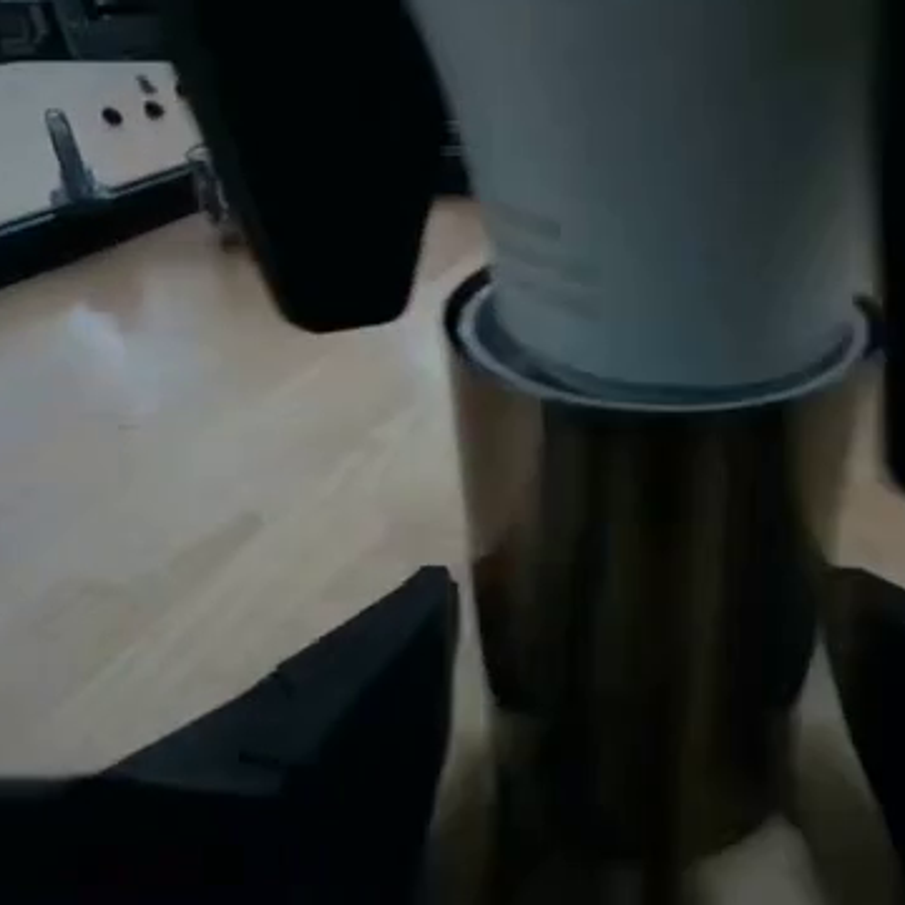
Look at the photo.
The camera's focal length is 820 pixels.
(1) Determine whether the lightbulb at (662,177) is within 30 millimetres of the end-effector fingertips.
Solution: No
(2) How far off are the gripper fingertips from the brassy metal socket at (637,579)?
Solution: 24 millimetres
